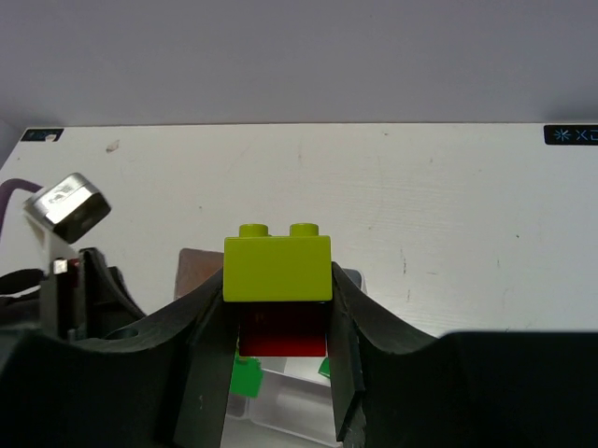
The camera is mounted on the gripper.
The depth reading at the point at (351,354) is 7.0cm.
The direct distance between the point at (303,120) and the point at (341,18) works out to 19.0cm.
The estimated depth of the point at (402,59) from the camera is 45.2cm.
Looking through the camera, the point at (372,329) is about 8.1cm away.
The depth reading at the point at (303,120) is 59.1cm.
